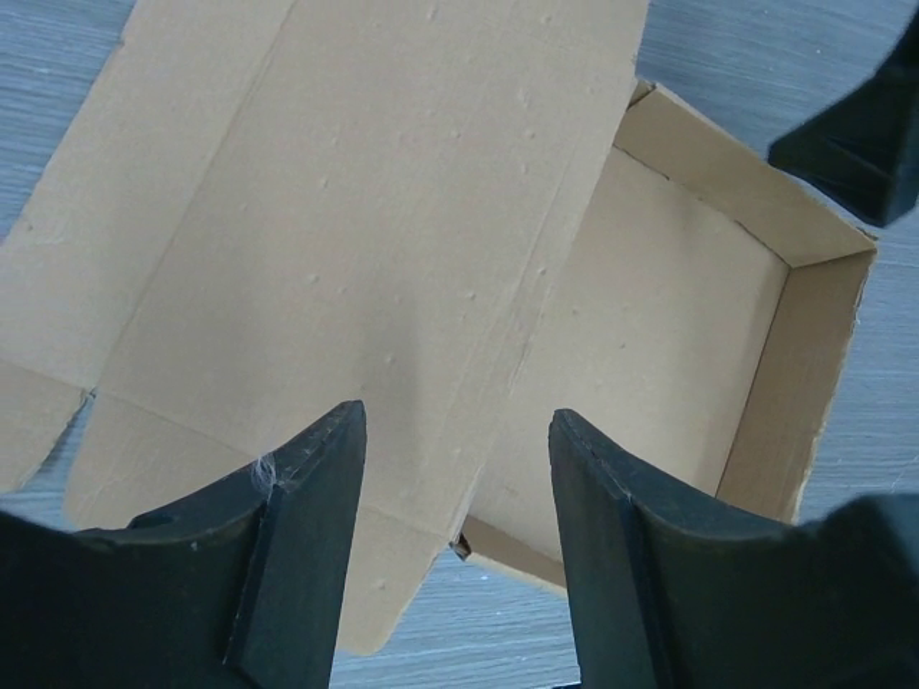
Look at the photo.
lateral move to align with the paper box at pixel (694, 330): right: 15.6cm
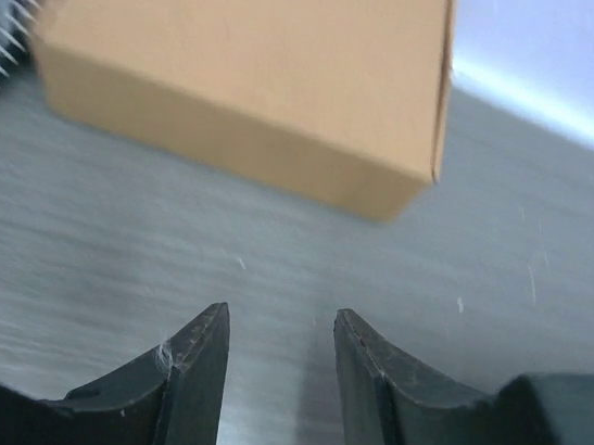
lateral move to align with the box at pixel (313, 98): right: 2.0cm
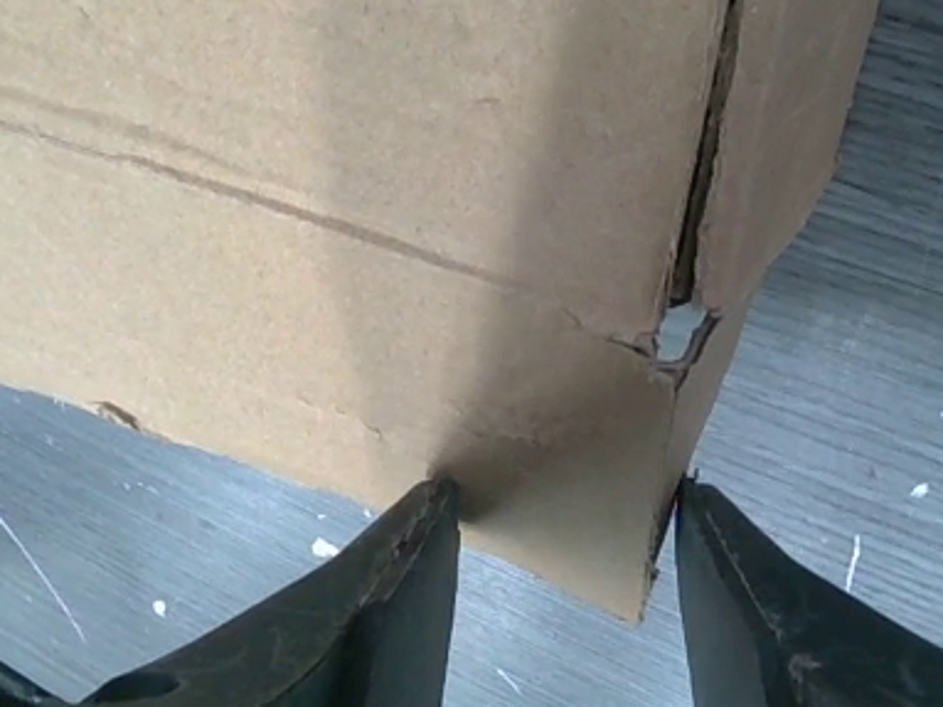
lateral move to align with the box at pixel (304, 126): left: 3.1cm
